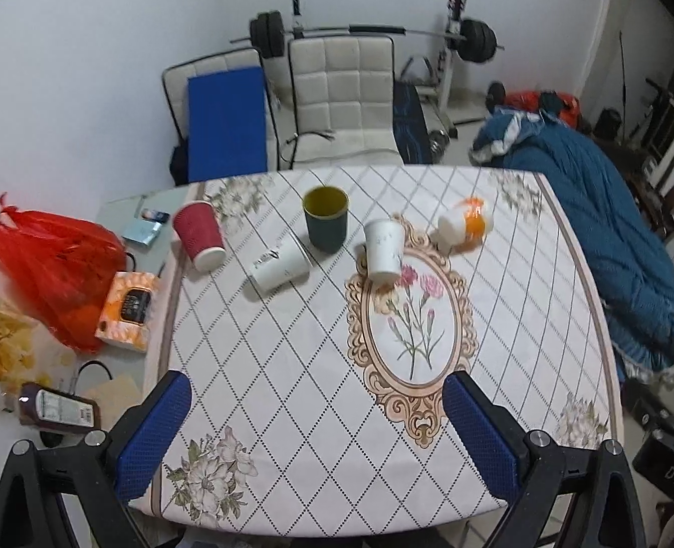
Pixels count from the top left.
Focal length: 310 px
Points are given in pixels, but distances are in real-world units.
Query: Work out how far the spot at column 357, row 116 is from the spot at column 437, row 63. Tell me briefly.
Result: Straight line: 131.5 cm.
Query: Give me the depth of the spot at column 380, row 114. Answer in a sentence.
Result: The spot at column 380, row 114 sits about 112.3 cm away.
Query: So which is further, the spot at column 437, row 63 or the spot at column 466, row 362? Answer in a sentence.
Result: My answer is the spot at column 437, row 63.
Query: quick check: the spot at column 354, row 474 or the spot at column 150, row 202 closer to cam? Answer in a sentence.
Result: The spot at column 354, row 474 is closer to the camera.
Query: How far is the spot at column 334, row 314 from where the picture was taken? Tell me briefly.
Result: Depth: 47.8 cm.
